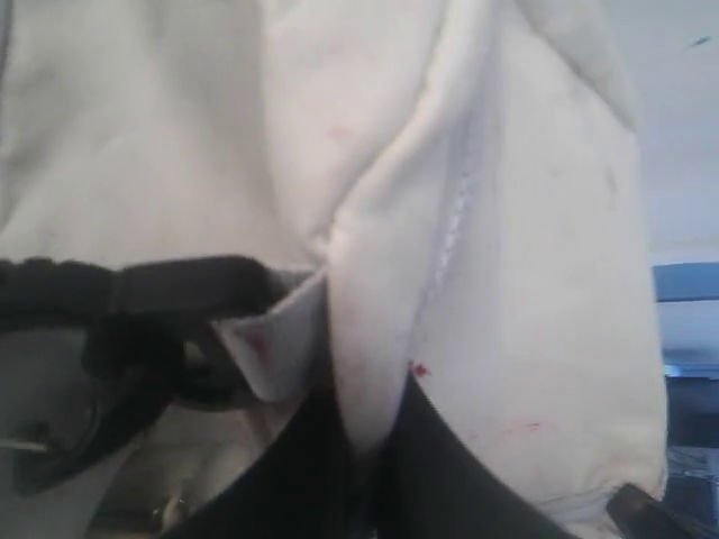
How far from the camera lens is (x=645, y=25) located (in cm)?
35.4

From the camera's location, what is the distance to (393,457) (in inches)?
3.21

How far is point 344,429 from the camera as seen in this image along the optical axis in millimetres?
86

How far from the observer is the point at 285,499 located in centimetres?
6.7

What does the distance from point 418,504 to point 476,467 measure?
0.50 inches

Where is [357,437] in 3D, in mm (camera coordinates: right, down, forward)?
(0, 33, 93)

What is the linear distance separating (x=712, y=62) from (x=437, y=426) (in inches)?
15.74

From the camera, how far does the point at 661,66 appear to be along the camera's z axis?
39.0cm

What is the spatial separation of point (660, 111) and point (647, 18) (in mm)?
113

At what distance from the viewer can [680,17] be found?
1.129 feet

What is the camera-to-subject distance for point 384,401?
0.09 m

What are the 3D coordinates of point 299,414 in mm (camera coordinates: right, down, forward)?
(-10, 28, 89)

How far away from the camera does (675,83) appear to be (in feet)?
1.33

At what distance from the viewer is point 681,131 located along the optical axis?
462 millimetres

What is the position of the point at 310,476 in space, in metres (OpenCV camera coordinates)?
(-0.006, 0.030, 0.073)
